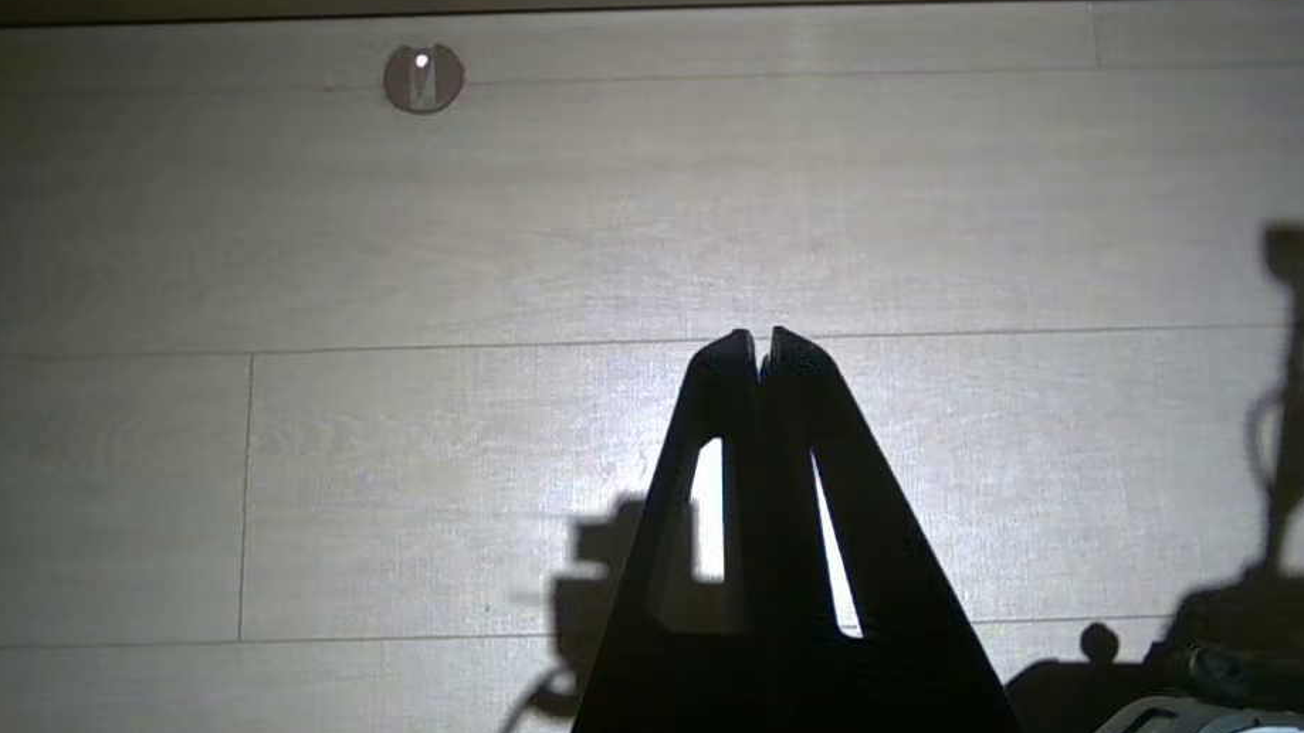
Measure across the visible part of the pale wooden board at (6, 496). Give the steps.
Physical size: about 19.4 cm
Edges: (5, 362), (9, 643)
Size in the image = sqrt((9 - 5)^2 + (643 - 362)^2) = 281 px
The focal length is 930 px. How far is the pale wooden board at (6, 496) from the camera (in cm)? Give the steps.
Depth = focal length * physical size / size in the image = 930 * 19.4 / 281 = 64.2 cm
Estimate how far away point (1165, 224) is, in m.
0.658
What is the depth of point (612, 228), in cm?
65.9
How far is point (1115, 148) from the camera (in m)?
0.667
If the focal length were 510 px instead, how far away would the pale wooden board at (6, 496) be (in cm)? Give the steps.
Depth = focal length * physical size / size in the image = 510 * 19.4 / 281 = 35.2 cm
